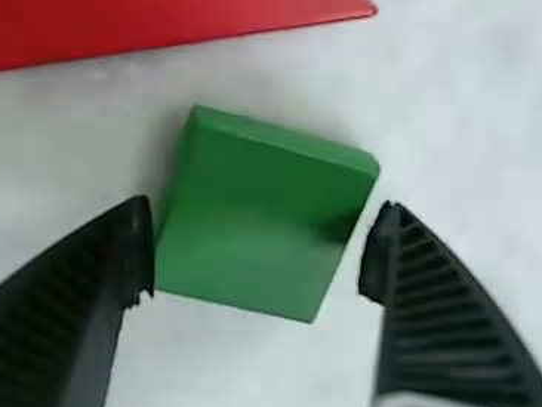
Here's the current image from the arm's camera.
The width of the green square at 267,199 is 3.3 cm.
In this image, the depth of the green square at 267,199 is roughly 11.5 cm.
